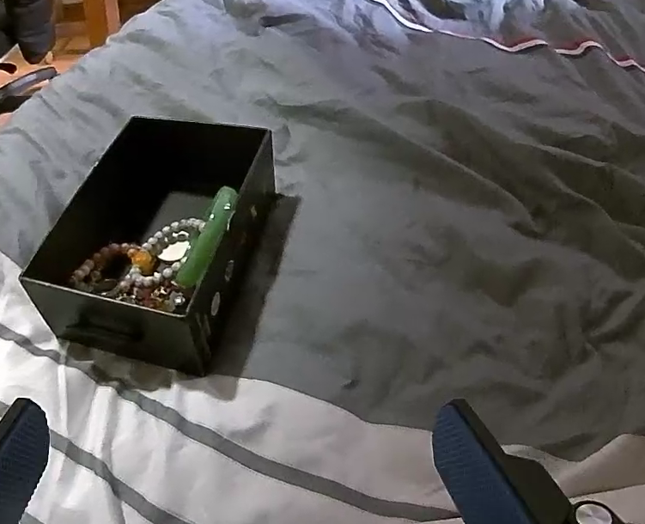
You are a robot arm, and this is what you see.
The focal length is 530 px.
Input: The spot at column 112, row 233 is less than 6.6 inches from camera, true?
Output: No
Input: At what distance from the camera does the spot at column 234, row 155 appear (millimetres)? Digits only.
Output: 409
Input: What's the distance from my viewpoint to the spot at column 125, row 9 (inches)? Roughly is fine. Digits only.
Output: 83
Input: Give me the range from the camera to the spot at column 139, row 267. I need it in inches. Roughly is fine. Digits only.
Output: 14
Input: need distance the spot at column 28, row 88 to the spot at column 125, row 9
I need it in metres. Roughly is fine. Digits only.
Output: 0.74
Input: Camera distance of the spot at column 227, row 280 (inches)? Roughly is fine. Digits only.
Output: 13
